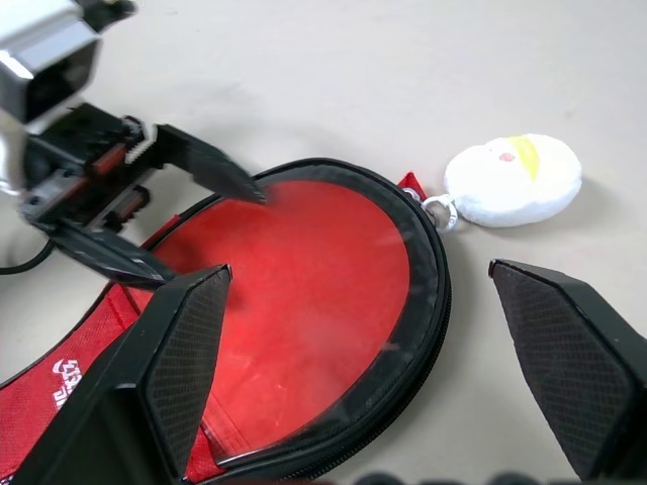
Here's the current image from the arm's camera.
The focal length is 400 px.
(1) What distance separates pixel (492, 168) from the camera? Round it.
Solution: ~22 centimetres
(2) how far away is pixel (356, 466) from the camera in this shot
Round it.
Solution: ~17 centimetres
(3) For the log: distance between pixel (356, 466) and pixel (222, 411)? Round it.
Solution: ~7 centimetres
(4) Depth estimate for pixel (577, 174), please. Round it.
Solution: ~21 centimetres
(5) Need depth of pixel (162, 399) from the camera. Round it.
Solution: ~6 centimetres
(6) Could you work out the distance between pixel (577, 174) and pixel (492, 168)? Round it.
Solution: ~4 centimetres
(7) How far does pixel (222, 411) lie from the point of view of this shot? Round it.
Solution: ~19 centimetres
